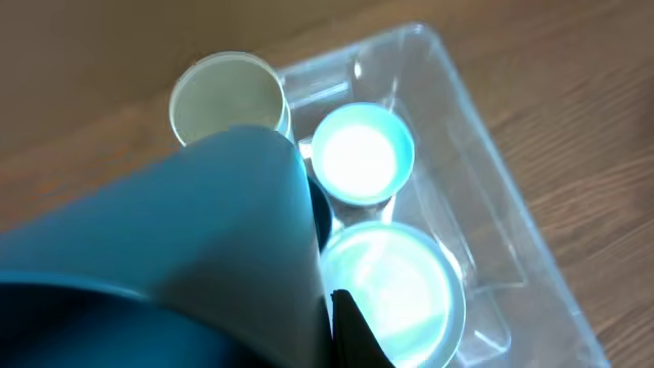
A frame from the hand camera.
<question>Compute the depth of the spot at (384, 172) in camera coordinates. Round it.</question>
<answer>0.41 metres</answer>
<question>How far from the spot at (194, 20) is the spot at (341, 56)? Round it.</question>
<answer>0.20 metres</answer>
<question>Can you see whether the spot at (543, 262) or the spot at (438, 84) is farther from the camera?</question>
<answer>The spot at (438, 84)</answer>
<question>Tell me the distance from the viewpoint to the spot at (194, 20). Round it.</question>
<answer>0.41 metres</answer>
